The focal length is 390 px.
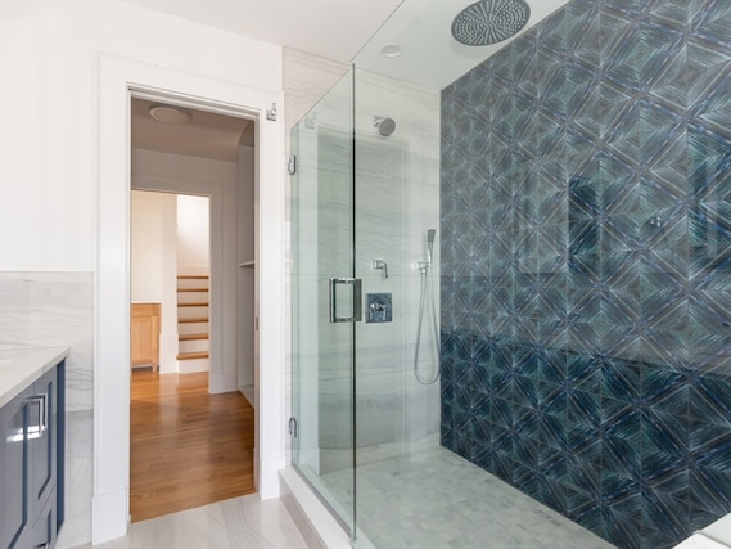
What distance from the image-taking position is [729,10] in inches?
46.3

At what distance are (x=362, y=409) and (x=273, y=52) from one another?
1991 mm

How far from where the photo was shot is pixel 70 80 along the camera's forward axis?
171cm

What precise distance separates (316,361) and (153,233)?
4.42 metres

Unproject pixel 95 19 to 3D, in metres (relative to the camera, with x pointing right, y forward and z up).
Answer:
(-1.24, 1.77, 1.17)

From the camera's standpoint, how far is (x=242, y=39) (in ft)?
6.90

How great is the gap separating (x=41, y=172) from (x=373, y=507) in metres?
2.02

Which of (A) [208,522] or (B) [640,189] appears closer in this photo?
(B) [640,189]

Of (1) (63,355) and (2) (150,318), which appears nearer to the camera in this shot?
(1) (63,355)

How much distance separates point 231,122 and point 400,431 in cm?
283

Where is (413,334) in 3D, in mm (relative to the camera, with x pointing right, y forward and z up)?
(244, 2012, -311)

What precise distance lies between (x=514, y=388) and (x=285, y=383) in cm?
120

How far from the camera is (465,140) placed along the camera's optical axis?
1.92m

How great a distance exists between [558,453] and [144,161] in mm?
4237

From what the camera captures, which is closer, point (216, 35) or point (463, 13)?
point (463, 13)

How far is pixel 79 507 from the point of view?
169 centimetres

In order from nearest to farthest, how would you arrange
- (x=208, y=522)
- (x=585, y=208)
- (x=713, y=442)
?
(x=713, y=442)
(x=585, y=208)
(x=208, y=522)

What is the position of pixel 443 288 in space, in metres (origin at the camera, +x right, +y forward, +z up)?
(0.39, 1.97, -0.07)

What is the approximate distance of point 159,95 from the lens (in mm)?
1938

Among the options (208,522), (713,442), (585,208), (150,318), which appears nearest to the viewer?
(713,442)

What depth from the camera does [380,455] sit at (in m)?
1.89

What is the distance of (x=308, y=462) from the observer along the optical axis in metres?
2.08

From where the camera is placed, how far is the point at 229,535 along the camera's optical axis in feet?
5.81
